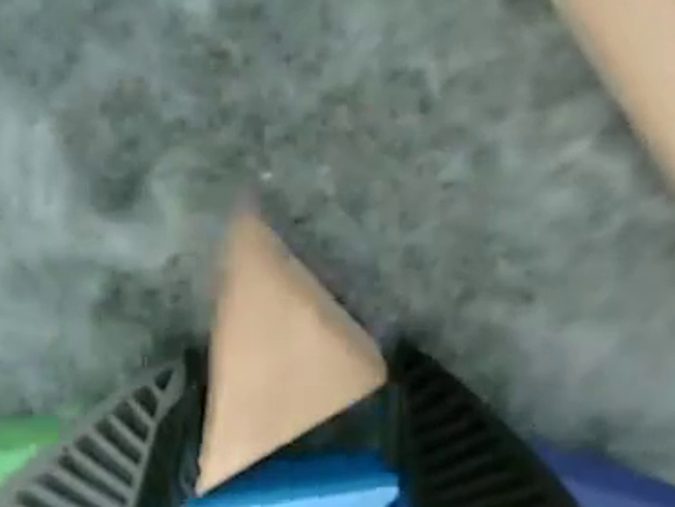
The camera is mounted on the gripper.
Estimate the camera's range to the spot at pixel (529, 482).
Options: 2.2 centimetres | 1.1 centimetres | 9.6 centimetres | 4.6 centimetres
Answer: 9.6 centimetres
i need the depth for the spot at pixel (321, 402)
Options: 19.6 centimetres | 10.6 centimetres | 5.7 centimetres
Answer: 10.6 centimetres
Need depth of the spot at pixel (272, 408) from the camera.
Options: 39.7 centimetres | 20.5 centimetres | 10.6 centimetres | 5.5 centimetres
Answer: 10.6 centimetres
how far between the spot at pixel (529, 482) and the spot at pixel (603, 477)
Options: 3.2 centimetres | 5.3 centimetres
Answer: 3.2 centimetres
What's the z-distance of the spot at pixel (344, 386) from the camera?
Options: 10.5 centimetres | 21.0 centimetres
Answer: 10.5 centimetres
How far is the spot at pixel (603, 477) from me, looking through this camera?
Options: 7.1 centimetres | 4.1 centimetres | 12.3 centimetres
Answer: 12.3 centimetres
